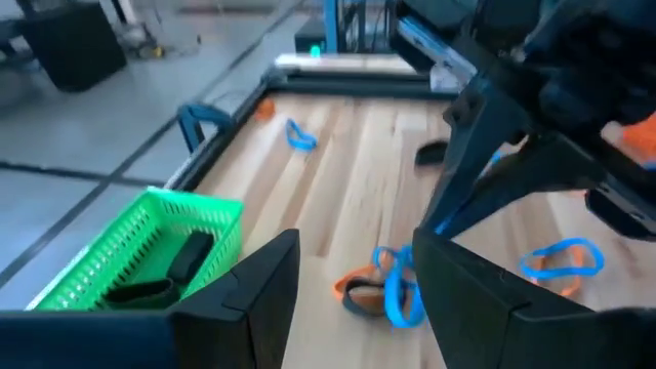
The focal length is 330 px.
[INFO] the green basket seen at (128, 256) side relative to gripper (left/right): left
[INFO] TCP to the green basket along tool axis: 17.1 cm
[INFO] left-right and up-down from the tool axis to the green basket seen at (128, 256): 19.9 cm left, 11.1 cm down
